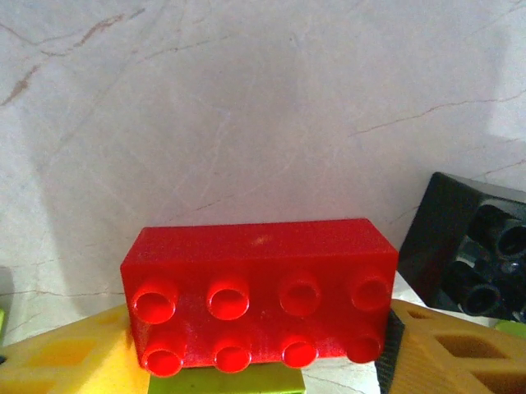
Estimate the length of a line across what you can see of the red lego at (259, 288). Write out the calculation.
True span ≈ 3.5 cm
Edges: (257, 224), (263, 362)
Span in the image = √((263 - 257)² + (362 - 224)²) = 138 px
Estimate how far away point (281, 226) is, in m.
0.088
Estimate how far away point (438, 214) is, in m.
0.084
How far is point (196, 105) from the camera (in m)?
0.078
